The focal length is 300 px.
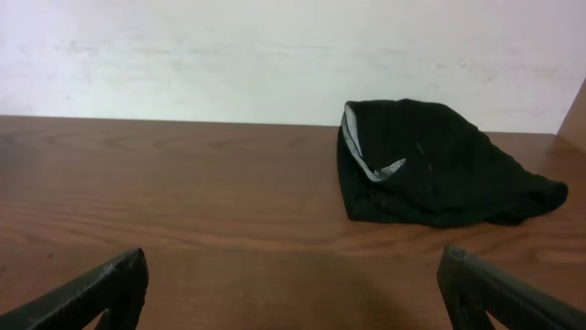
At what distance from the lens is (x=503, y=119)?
0.605 m

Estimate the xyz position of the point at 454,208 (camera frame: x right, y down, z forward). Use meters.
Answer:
(0.200, 0.055, 0.360)

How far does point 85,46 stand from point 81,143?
0.614 feet

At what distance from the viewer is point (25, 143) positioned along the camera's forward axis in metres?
0.516

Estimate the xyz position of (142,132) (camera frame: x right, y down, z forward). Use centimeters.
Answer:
(-28.3, -6.0, 56.6)

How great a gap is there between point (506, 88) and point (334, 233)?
1.606 ft

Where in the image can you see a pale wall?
(276, 55)

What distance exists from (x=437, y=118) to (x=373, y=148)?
162 millimetres

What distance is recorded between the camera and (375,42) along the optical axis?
0.537 meters

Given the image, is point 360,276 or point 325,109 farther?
point 325,109

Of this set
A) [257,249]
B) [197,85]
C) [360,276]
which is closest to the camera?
[360,276]

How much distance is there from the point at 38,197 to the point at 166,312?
0.891 ft

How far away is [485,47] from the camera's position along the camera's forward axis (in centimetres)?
53.7

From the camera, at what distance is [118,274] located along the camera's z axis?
82mm

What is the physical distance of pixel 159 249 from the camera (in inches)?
12.50

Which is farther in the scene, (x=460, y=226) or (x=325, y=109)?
(x=325, y=109)

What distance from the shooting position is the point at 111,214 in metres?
0.365

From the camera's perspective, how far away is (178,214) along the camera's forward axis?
367 mm
